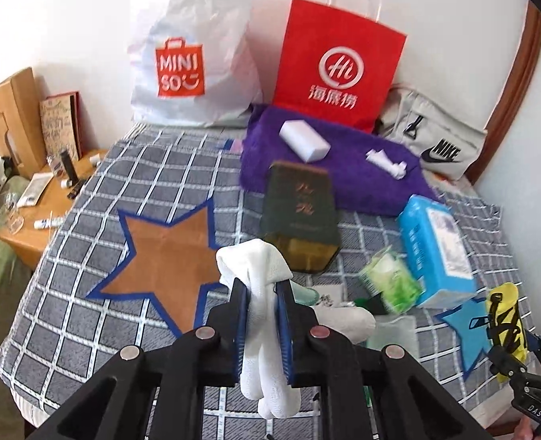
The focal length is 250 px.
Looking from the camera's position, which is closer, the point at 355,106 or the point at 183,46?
the point at 183,46

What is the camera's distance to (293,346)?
0.228ft

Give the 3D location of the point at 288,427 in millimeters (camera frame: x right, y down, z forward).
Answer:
(18, 186, 163)

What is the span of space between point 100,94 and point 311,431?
814 millimetres

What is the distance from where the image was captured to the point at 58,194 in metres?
0.47

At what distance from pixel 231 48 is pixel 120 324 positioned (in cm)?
38.4

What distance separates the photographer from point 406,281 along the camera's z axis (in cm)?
26.4

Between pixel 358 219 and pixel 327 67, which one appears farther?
pixel 327 67

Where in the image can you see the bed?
(85, 201)

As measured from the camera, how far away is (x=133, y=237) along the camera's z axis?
0.26 metres

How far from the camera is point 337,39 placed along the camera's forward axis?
0.34m

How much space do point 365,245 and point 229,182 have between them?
211 millimetres

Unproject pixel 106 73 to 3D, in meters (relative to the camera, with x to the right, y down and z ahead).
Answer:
(-0.424, -0.388, 0.450)

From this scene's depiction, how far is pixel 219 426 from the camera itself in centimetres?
15.4

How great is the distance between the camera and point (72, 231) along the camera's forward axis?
0.766 ft

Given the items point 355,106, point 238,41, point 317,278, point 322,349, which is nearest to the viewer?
point 322,349

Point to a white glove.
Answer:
[260, 285]

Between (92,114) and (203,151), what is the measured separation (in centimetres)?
48.2

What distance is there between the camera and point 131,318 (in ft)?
0.66
